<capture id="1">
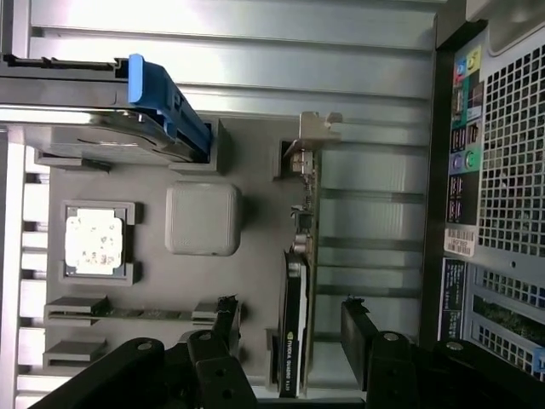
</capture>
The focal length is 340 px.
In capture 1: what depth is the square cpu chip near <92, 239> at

25.5 centimeters.

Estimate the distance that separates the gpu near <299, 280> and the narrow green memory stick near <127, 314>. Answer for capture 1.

14.5 centimeters.

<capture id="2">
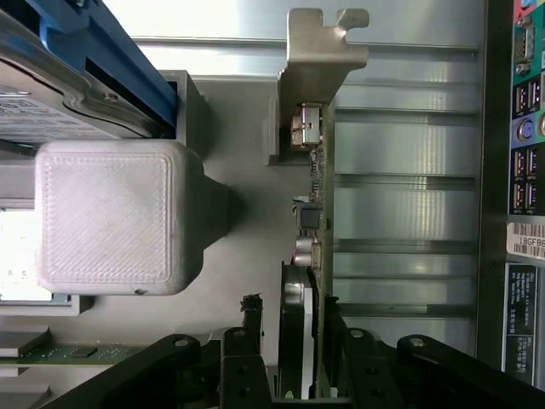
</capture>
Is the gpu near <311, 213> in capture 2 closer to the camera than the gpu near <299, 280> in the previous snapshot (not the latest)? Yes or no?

Yes.

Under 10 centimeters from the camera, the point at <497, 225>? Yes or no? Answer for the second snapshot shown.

No.

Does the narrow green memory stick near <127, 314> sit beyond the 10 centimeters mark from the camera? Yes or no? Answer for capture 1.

Yes.

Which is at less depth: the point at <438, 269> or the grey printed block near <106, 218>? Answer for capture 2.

The grey printed block near <106, 218>.

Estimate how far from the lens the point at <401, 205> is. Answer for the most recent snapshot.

20.5 centimeters.

